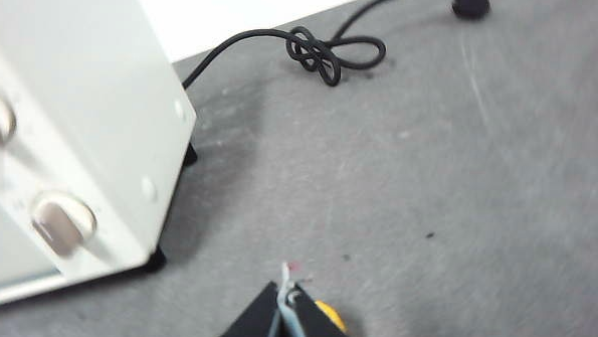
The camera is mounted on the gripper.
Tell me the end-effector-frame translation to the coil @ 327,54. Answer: It's 0.045 m right, 0.046 m up and 0.397 m forward in the gripper's frame.
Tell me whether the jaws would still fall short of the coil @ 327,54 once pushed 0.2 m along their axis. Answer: Yes.
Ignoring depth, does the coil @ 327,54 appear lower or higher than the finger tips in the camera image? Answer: The coil @ 327,54 is higher in the camera image.
